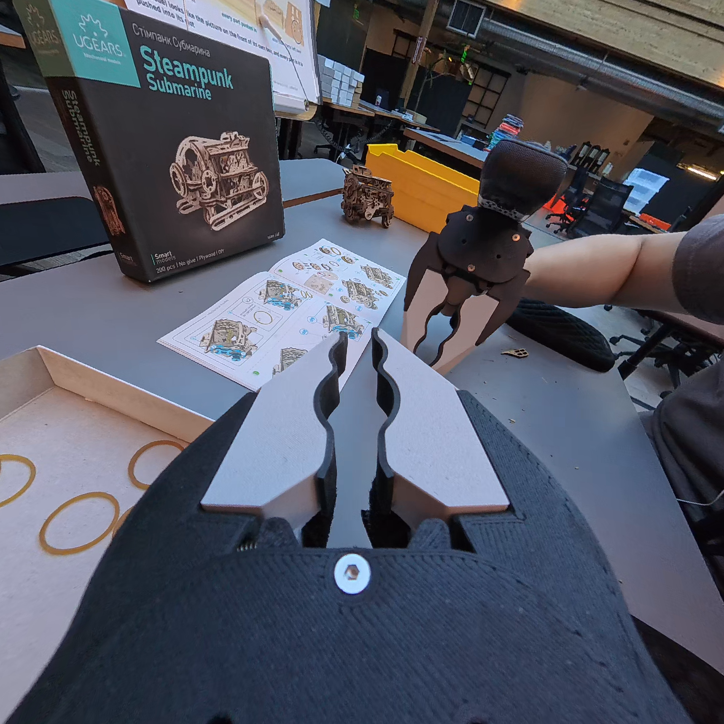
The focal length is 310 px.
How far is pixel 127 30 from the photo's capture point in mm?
202

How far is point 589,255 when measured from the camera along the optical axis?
1.231ft

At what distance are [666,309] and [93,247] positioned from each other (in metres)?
0.652

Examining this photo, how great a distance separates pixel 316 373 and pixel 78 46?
0.262m

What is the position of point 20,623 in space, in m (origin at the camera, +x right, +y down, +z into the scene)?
(-0.132, 0.101, 0.119)

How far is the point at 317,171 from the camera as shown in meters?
0.746

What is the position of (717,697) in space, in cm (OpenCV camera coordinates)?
(18.5, 17.4, 16.0)

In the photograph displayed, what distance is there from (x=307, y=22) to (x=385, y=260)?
0.337m

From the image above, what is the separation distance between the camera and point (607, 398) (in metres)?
0.388

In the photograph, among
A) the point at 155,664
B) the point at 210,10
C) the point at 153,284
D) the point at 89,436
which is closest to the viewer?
the point at 155,664

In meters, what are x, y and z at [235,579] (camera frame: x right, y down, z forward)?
(-0.020, 0.035, 0.050)

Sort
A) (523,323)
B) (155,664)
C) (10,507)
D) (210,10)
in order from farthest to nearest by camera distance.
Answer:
(523,323) > (210,10) > (10,507) > (155,664)

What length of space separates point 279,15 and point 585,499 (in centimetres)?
62.8

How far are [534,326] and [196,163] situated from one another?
0.444m

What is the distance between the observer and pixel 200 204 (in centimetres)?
28.5

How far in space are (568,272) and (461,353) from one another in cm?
23.2

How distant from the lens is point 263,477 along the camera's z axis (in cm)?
7.0

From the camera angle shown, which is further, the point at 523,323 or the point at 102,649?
the point at 523,323

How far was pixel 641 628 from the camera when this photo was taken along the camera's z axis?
17.4 cm

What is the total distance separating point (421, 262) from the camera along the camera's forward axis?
0.262 metres

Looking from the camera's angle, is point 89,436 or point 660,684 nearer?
point 660,684

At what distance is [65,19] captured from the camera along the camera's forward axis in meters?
0.176
